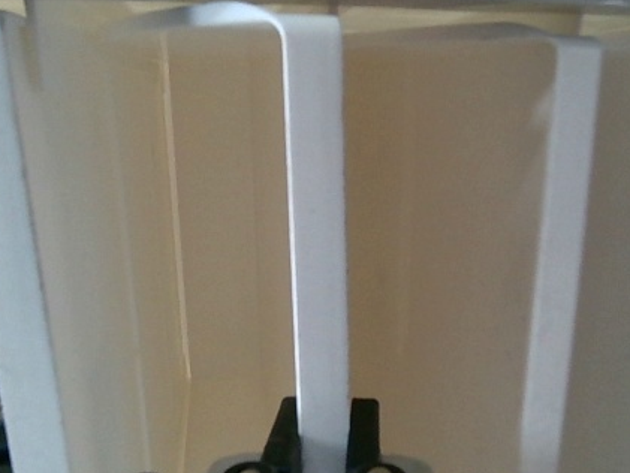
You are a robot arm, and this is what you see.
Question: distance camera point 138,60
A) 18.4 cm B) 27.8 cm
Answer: B

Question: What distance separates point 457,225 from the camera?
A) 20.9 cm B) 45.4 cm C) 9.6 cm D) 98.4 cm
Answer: A

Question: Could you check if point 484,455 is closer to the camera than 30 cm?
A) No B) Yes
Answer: B

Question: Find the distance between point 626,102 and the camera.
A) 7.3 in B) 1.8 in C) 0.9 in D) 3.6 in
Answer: A

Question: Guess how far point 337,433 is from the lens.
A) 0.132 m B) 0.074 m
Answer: A

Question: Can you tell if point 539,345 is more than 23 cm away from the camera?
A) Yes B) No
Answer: B

